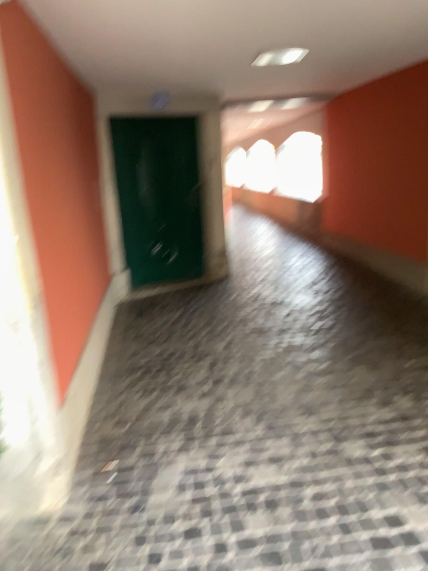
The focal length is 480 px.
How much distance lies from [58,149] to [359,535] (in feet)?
8.24

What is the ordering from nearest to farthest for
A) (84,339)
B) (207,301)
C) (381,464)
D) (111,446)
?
(381,464) → (111,446) → (84,339) → (207,301)

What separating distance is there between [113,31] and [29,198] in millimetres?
1272

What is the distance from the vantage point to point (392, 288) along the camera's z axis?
4883mm

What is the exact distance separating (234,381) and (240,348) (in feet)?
1.85

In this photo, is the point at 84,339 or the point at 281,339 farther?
the point at 281,339

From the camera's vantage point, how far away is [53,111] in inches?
109

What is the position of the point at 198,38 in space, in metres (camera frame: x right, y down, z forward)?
(-0.10, -1.52, 2.95)

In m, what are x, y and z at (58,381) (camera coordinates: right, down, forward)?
(-0.76, 0.47, 2.32)

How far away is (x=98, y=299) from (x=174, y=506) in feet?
8.14

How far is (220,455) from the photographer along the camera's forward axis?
7.81 feet

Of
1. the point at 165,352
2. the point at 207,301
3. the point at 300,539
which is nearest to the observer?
the point at 300,539

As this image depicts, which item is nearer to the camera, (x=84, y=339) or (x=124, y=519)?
(x=124, y=519)

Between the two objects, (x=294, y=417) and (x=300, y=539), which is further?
(x=294, y=417)

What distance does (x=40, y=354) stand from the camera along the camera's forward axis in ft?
6.49

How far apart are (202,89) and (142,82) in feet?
2.44

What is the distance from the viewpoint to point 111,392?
3.10m

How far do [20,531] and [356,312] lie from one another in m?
3.17

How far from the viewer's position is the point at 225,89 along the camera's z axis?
15.2 feet

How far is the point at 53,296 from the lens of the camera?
7.78ft

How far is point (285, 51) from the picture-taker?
344 cm

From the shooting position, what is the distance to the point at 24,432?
77.8 inches

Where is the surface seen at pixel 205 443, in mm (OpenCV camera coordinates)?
(-51, 831, 2479)
